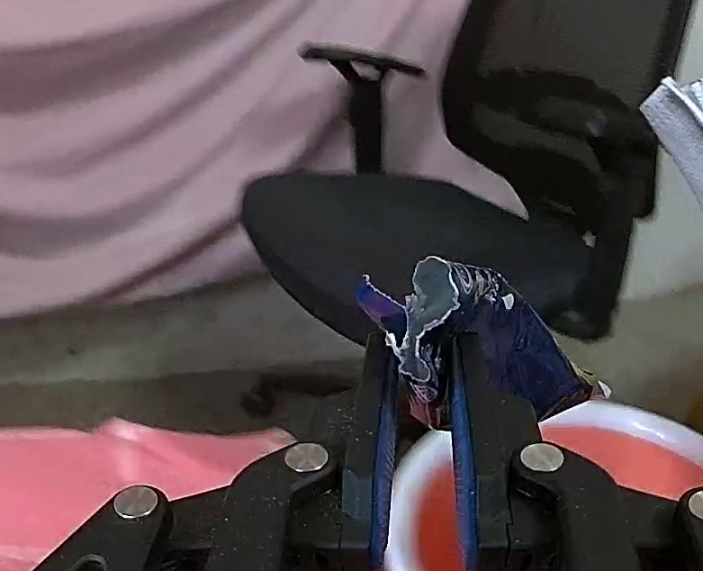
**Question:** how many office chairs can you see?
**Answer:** just one

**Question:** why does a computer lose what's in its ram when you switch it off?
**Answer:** ordinary ram needs constant power to hold its data, so the contents vanish once the power is cut.

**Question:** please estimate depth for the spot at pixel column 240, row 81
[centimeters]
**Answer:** Its depth is about 93.2 centimeters.

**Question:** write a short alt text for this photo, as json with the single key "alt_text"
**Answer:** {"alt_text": "a black robot gripper holding a torn, shiny dark blue wrapper, with a black office chair and pink fabric behind it"}

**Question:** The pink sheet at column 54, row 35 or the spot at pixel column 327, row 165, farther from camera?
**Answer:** The spot at pixel column 327, row 165 is the farther one.

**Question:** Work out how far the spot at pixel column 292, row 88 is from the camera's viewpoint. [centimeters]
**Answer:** Approximately 96.2 centimeters.

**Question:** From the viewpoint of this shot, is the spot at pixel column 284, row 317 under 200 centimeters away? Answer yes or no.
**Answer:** yes

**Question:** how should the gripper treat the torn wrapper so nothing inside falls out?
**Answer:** hold it gently, torn end up

